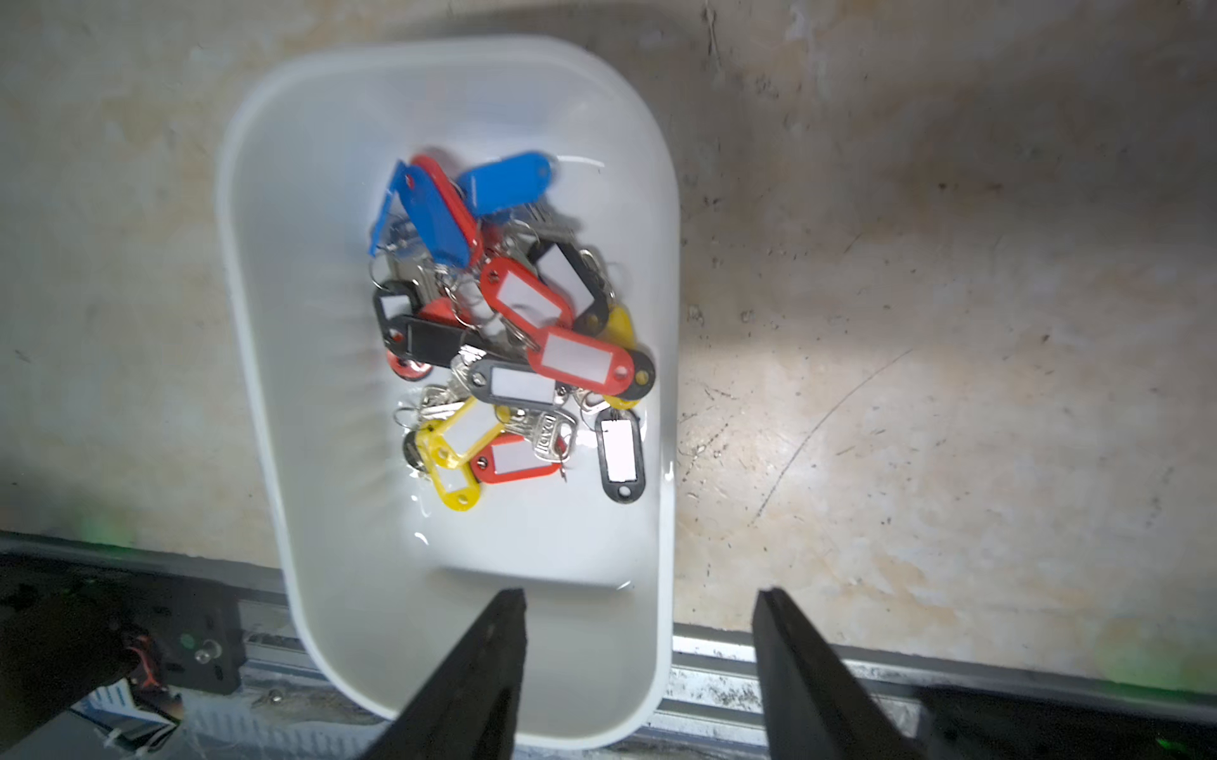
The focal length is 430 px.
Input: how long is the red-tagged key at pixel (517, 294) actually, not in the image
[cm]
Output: approx. 4.1 cm
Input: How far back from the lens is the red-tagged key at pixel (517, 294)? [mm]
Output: approx. 198 mm
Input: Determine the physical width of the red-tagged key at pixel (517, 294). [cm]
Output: approx. 2.2 cm
